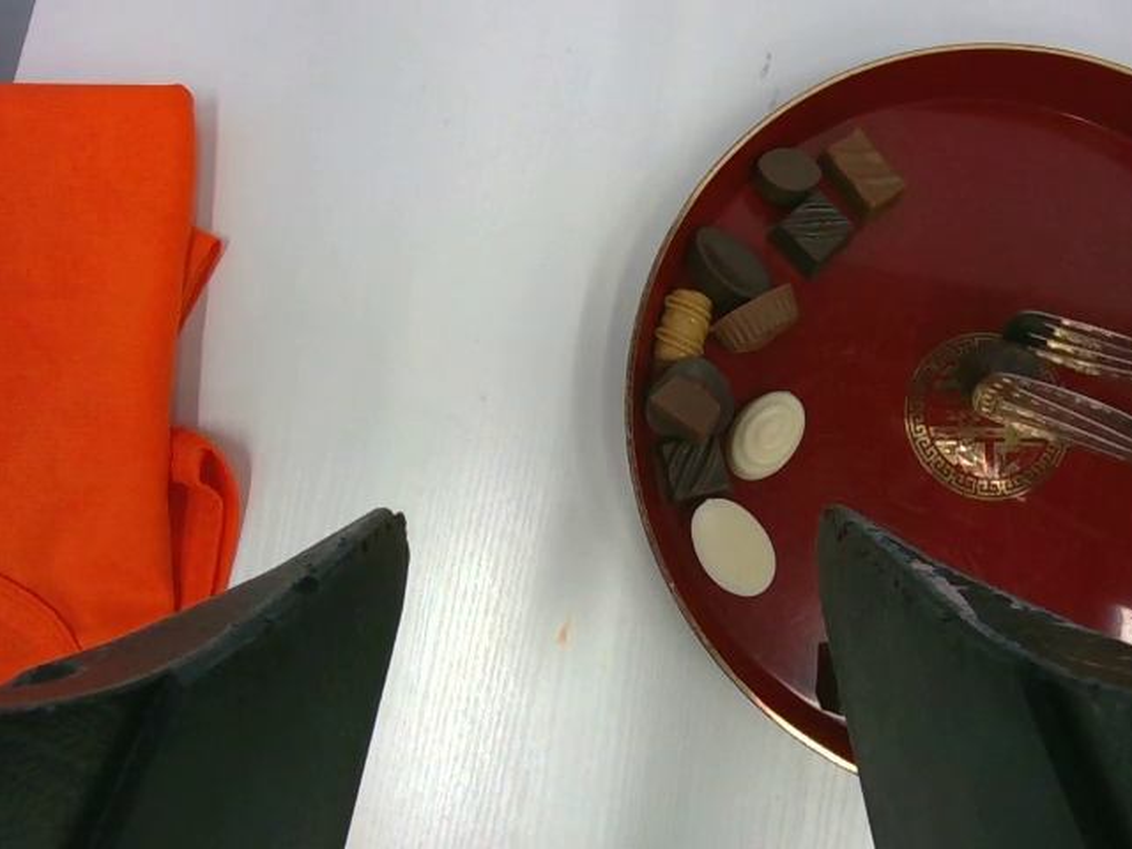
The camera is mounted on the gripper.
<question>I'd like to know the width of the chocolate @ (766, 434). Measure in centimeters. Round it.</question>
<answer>3 centimeters</answer>
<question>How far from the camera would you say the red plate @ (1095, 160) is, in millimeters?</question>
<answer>330 millimeters</answer>
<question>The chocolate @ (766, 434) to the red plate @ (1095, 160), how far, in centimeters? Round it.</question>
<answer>19 centimeters</answer>
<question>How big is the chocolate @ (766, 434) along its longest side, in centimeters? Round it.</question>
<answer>4 centimeters</answer>
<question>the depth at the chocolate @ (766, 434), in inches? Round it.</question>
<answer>12 inches</answer>
